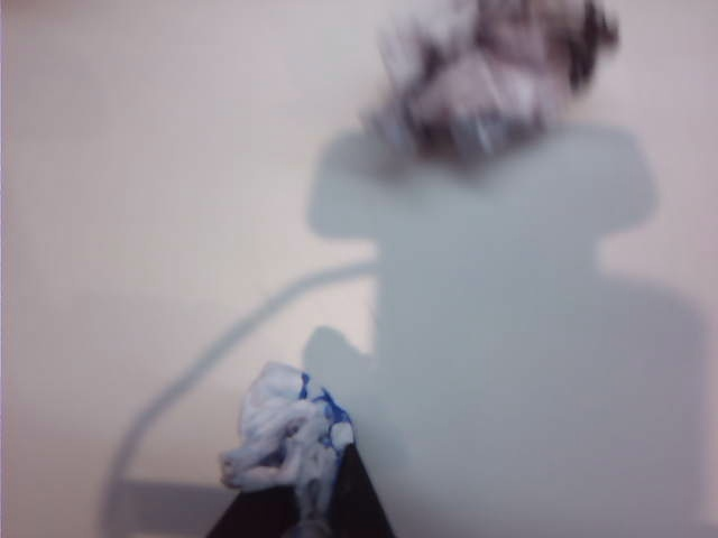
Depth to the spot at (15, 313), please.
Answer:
It's roughly 147 mm from the lens.
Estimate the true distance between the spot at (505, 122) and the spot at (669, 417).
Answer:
Somewhere around 81 mm.
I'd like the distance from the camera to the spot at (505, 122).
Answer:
Somewhere near 115 mm.
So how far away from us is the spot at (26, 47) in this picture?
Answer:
I'd say 144 mm.
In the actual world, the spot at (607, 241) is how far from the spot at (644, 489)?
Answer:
My estimate is 61 mm.
